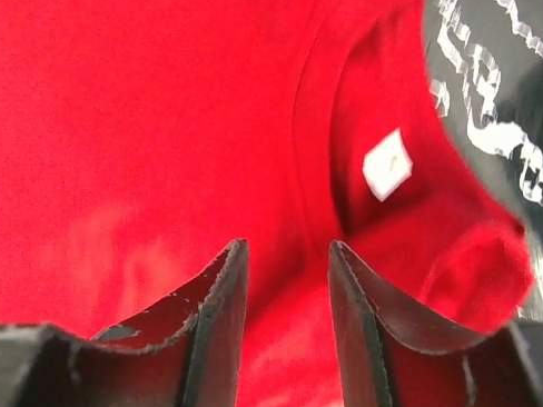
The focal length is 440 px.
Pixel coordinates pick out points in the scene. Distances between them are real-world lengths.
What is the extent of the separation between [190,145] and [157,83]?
35mm

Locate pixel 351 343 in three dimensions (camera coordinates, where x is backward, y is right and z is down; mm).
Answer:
(-93, 17, 30)

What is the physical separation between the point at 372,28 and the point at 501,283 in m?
0.157

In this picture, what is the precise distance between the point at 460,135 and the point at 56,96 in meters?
0.213

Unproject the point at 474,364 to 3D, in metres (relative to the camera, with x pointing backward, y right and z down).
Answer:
(-0.039, 0.018, 0.015)

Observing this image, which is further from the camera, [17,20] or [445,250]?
[17,20]

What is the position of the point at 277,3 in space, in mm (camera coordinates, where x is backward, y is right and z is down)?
(-207, 3, -96)

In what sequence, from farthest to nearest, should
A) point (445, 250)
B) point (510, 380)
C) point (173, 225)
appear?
point (173, 225), point (445, 250), point (510, 380)

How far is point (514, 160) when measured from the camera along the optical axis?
24.1 centimetres

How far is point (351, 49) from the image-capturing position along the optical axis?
0.699 feet

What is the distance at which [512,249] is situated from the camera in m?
0.221

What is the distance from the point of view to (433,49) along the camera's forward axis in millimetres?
218

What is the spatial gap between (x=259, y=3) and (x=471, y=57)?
11.2 centimetres

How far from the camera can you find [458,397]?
43 mm

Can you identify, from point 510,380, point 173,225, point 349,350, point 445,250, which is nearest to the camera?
point 510,380

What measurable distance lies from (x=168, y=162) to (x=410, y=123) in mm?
128

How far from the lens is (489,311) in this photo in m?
0.245

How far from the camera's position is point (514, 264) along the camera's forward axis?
0.230 metres

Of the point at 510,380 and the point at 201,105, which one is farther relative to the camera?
the point at 201,105

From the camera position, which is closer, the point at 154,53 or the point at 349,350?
the point at 349,350

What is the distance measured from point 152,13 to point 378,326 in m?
0.188

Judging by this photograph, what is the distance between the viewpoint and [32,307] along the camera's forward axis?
0.261 metres

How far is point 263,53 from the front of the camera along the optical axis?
8.45 inches
